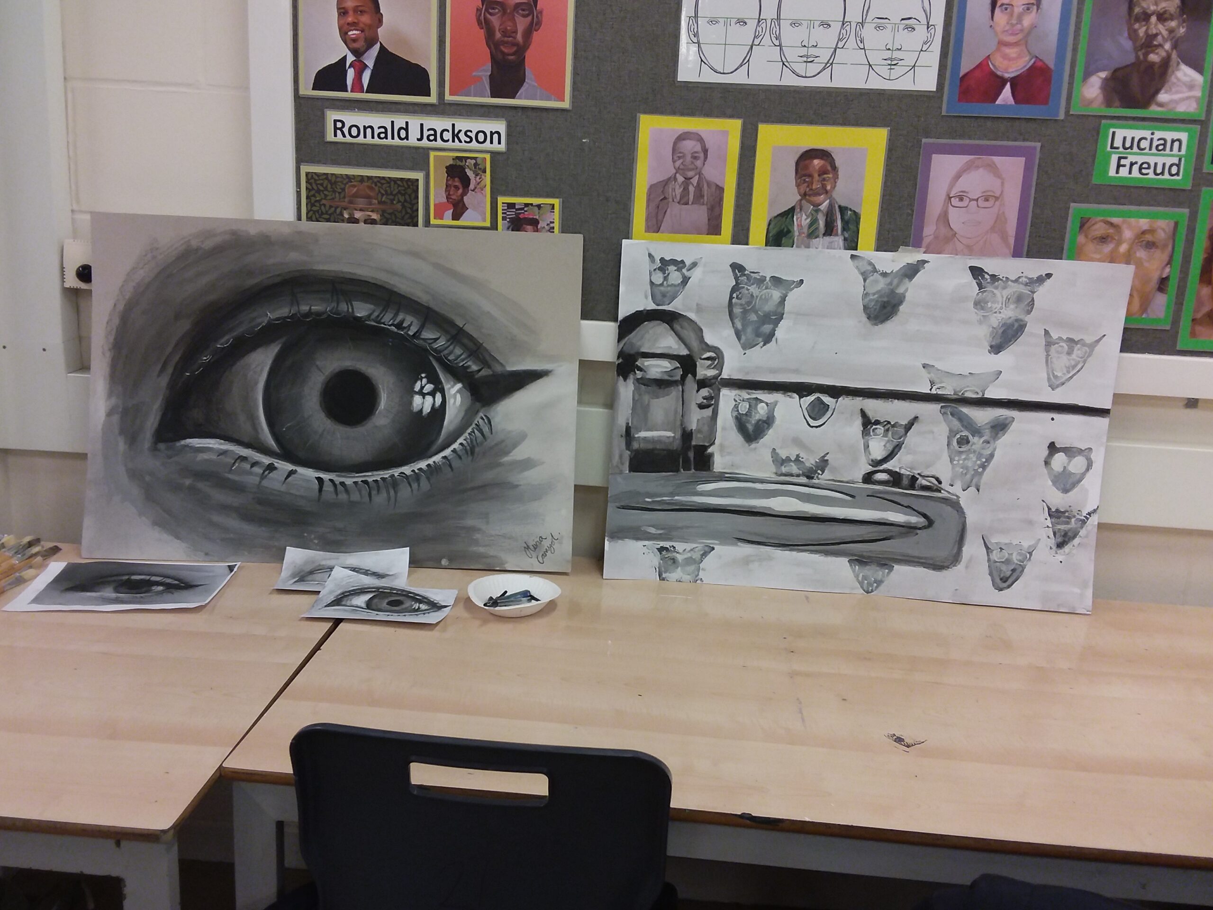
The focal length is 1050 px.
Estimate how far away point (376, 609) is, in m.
1.670
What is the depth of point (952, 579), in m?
1.808
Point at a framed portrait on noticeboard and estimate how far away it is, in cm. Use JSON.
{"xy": [818, 186], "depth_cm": 180.6}
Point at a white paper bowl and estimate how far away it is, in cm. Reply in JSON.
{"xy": [511, 586], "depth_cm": 176.4}
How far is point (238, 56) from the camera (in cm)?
183.8
